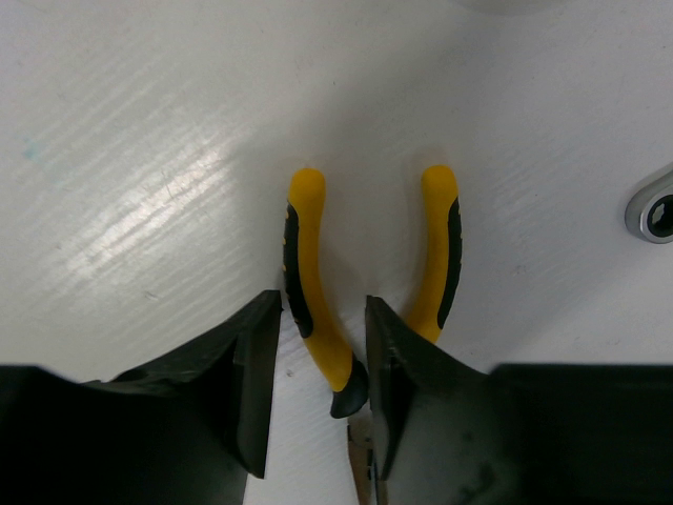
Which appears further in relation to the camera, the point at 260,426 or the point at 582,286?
the point at 582,286

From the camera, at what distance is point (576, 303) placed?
16.7 cm

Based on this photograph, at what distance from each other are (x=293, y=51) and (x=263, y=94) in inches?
0.64

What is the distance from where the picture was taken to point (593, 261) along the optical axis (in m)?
0.161

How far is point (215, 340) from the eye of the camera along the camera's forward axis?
3.72 inches

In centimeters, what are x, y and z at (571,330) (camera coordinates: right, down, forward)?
(9.8, 3.1, 17.1)

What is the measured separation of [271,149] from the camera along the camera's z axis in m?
0.137

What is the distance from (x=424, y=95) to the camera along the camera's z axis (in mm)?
136

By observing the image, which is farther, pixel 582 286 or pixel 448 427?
pixel 582 286

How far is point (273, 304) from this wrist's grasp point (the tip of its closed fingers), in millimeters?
25

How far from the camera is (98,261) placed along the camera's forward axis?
0.144 meters

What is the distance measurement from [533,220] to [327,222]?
7.7cm

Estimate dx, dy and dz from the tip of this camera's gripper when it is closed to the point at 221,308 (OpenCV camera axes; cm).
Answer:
(-3.7, 0.3, 0.5)

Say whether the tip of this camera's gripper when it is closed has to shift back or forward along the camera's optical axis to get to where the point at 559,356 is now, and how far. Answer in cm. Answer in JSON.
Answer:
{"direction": "forward", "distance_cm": 2.5}

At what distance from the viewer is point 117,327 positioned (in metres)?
0.153

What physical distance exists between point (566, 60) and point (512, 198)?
1.88 inches

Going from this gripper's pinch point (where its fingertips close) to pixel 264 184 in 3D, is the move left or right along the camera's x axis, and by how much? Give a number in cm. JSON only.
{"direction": "left", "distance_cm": 1.8}

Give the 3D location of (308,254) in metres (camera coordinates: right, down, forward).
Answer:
(-0.009, -0.001, 0.139)

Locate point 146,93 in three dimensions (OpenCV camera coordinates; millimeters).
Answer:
(-60, -51, 128)

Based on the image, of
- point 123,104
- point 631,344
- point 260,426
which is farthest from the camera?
point 631,344

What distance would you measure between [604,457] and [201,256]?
0.447ft

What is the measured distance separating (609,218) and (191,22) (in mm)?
161

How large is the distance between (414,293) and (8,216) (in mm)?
144

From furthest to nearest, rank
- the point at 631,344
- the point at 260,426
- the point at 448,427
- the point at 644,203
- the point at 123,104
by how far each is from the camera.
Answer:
the point at 631,344 > the point at 644,203 > the point at 123,104 > the point at 260,426 > the point at 448,427

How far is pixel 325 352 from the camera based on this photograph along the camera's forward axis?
0.153 metres

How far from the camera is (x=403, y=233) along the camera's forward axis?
5.92 inches

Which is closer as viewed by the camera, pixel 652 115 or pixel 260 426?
pixel 260 426
